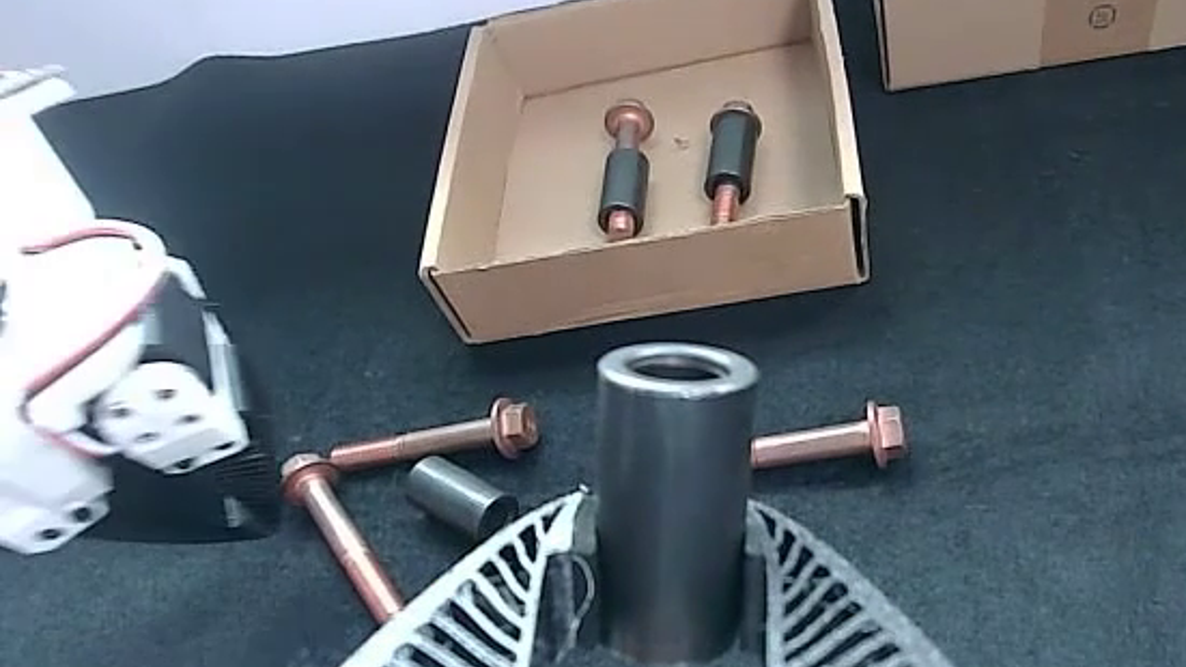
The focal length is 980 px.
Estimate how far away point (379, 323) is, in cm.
39.1
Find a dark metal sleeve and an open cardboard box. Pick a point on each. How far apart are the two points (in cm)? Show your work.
Dark metal sleeve: at (676, 485), depth ≈ 11.9 cm
Open cardboard box: at (476, 153), depth ≈ 39.5 cm
Difference across the image ≈ 13.2 cm
Depth difference = 39.5 - 11.9 = 27.6 cm
Distance = √(difference across the image² + depth difference²) = √(13.2² + 27.6²) = 30.6 cm
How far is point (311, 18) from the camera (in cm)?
51.2
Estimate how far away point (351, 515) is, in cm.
34.0
